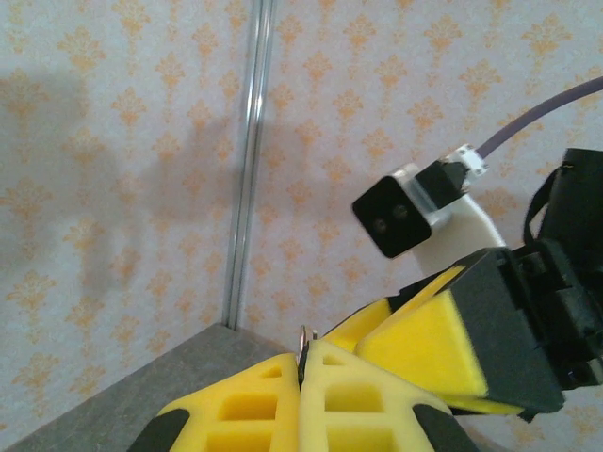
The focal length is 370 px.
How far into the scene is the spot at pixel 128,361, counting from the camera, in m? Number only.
0.66
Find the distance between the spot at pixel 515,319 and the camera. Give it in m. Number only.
0.14
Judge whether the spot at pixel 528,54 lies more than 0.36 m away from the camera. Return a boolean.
true
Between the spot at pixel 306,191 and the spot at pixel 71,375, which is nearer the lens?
spot at pixel 71,375
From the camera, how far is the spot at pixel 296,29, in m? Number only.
0.70
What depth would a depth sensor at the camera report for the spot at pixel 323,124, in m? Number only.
0.71
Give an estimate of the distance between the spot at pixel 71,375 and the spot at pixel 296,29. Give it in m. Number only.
0.71
